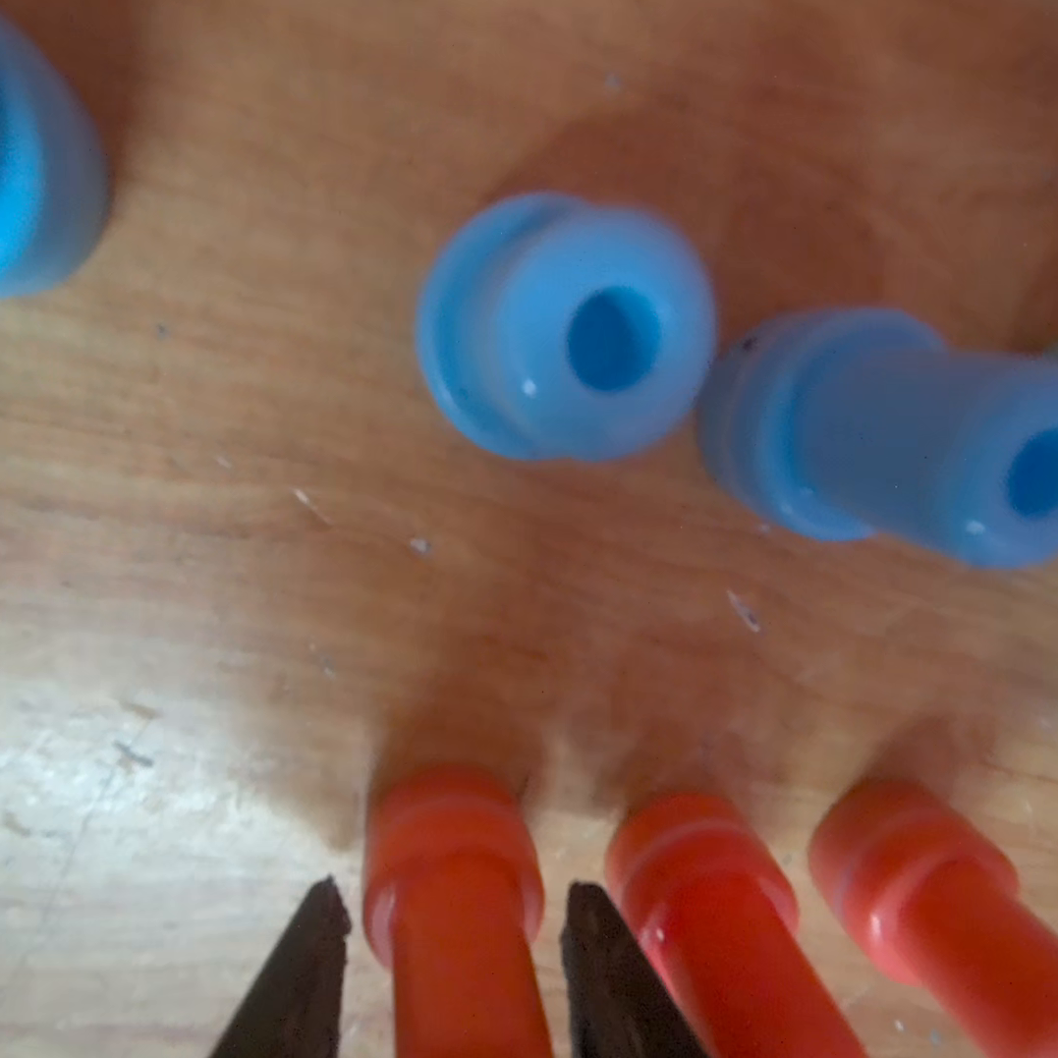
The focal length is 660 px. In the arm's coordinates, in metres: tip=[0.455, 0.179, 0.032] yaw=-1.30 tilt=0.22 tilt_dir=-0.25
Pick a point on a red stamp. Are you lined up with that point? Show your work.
Red stamp: pixel (469, 994)
Spot straight below the gripper: (462, 927)
Error right in the picture ≈ -0.002 m
Error up in the picture ≈ 0.009 m (measured in the arm's xy plane; from this camera angle, the point appears below the landing spot)
Picture right, in the arm's axes = (cos(yaw), sin(yaw)) = (cos(-1.30), sin(-1.30)) = (0.267, -0.964)
Picture up, in the arm's axes = (-sin(yaw), cos(yaw)) = (0.964, 0.267)
Move = error right * picture right + error up * picture up = -0.002 * (0.267, -0.964) + 0.009 * (0.964, 0.267) = (0.008, 0.004) m
Goal = tip + move = (0.455, 0.179) + (0.008, 0.004) = (0.463, 0.183) m
Distance to move = sqrt(0.008^2 + 0.004^2) = 0.009 m
Lined up (within 0.02 m)? 0.009 < 0.02, so yes
